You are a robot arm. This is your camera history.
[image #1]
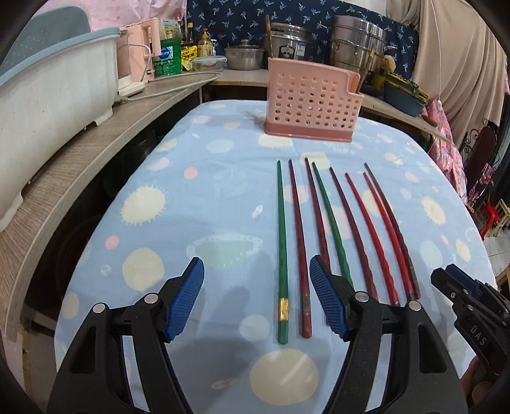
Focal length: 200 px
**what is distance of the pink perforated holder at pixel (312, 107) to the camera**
31.0 cm

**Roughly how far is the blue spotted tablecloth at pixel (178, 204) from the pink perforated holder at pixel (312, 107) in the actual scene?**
27.6 cm

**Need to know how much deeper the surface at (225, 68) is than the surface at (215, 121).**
37.9 cm

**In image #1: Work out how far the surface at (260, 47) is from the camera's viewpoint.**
69.2 cm

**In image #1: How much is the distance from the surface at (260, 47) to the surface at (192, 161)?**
79.7 cm

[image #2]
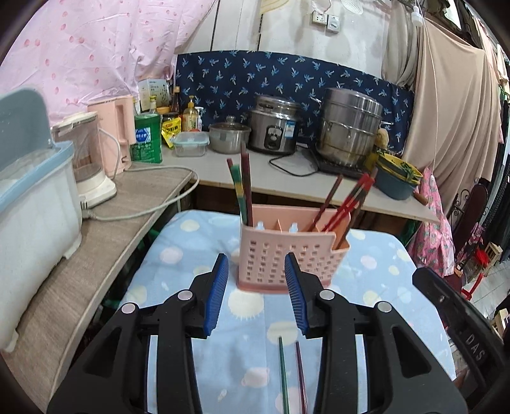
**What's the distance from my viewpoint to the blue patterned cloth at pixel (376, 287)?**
34.8 cm

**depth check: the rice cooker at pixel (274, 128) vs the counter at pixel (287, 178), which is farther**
The rice cooker

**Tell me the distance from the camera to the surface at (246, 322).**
27.7 cm

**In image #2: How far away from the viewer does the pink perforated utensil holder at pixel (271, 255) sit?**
28.3 cm

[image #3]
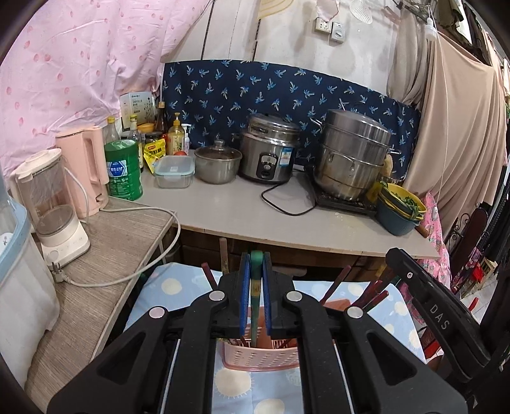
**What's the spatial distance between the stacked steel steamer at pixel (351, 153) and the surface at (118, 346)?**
71.8 cm

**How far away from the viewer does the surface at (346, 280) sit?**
81.0 cm

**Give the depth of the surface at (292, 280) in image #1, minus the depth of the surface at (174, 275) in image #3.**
-24.3 cm

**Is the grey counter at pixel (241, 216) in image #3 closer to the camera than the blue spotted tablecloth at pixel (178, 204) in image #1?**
No

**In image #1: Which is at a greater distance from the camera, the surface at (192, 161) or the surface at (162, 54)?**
The surface at (162, 54)

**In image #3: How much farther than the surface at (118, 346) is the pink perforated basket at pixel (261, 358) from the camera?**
16.8 cm

